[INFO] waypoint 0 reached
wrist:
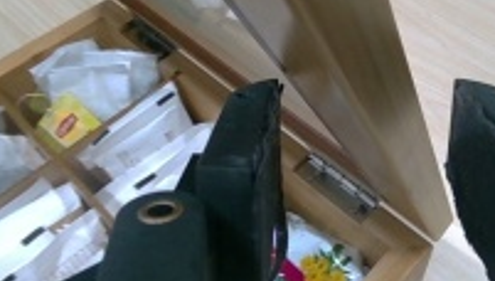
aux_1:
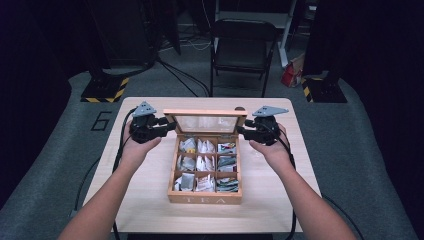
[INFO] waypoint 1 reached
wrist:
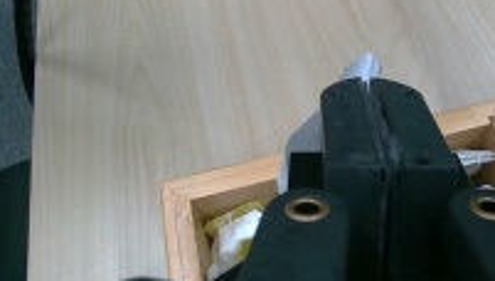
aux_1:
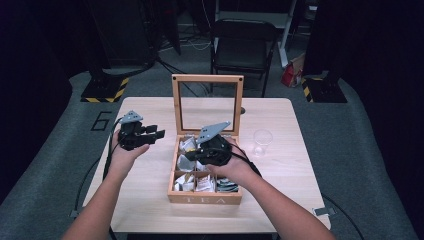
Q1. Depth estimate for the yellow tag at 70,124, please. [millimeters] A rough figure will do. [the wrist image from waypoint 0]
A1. 284

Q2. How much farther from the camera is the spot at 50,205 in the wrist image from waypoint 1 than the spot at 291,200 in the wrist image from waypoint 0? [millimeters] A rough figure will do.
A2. 76

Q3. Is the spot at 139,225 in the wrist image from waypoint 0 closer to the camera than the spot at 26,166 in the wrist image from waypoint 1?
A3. yes

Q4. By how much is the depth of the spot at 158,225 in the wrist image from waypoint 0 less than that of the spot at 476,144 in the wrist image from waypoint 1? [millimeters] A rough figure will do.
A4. 163

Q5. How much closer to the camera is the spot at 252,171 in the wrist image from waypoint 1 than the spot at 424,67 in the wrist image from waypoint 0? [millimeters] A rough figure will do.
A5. 124

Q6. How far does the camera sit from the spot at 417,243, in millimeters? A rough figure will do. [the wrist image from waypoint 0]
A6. 209

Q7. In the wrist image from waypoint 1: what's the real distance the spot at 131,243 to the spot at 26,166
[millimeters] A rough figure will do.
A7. 158

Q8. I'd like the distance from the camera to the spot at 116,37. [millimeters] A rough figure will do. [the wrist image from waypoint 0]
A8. 306

